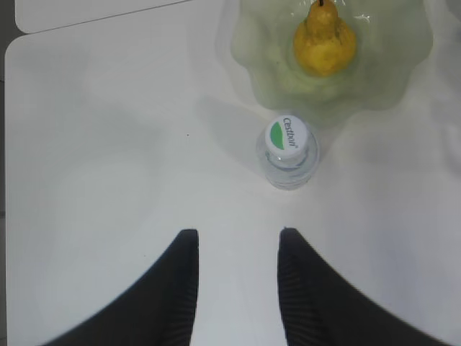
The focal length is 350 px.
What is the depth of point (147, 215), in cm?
45.2
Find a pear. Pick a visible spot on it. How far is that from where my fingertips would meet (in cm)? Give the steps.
Where the fingertips would meet: at (237, 254), depth ≈ 12.0 cm
Pear: at (325, 41), depth ≈ 38.7 cm
Forward = object depth - fingertip depth = 38.7 - 12.0 = 26.7 cm
Right of the fingertips ≈ 10.1 cm
Down from the fingertips ≈ -16.2 cm
Total distance = √(forward² + right² + down²) = √(26.7² + 10.1² + (-16.2)²) = 32.8 cm
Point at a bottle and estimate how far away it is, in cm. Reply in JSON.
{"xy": [287, 145], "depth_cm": 26.1}
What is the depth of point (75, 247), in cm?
45.9
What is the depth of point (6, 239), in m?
0.475
